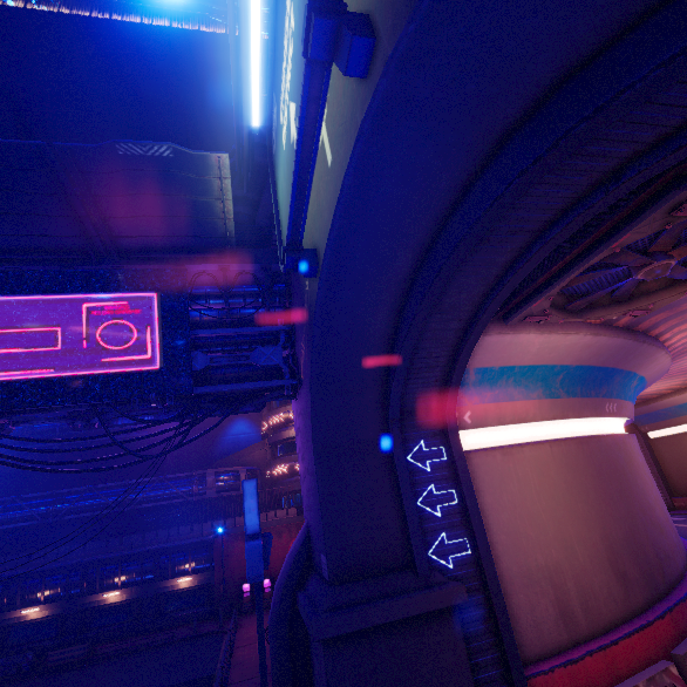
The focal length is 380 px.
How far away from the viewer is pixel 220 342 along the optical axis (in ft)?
46.1

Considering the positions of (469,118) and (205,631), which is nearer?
(469,118)

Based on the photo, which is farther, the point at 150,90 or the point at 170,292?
the point at 150,90

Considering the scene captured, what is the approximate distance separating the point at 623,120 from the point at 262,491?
36870 millimetres

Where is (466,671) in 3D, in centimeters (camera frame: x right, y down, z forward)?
(329, 884, 1019)

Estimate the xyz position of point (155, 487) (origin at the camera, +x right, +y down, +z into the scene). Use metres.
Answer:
(-15.46, 11.78, 30.55)

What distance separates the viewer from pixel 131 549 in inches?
1078

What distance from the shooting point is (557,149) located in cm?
545

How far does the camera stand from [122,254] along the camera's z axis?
12622 millimetres

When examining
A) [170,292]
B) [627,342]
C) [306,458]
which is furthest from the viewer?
[627,342]

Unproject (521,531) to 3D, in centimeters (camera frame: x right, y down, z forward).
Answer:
(618, 657, 1320)

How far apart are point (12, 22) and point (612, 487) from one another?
295ft

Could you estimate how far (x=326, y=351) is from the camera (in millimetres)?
11354

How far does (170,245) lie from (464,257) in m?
9.88

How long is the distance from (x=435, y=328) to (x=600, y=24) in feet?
25.3

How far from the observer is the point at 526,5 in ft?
12.7

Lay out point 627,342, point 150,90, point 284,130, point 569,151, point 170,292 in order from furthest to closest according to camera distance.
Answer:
point 150,90
point 627,342
point 170,292
point 284,130
point 569,151

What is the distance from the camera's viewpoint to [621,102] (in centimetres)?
455

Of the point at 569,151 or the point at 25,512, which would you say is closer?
the point at 569,151

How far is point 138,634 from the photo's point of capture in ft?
88.5

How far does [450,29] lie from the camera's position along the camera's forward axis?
415 centimetres

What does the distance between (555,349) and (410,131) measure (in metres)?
11.2

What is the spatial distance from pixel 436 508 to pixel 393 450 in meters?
2.26
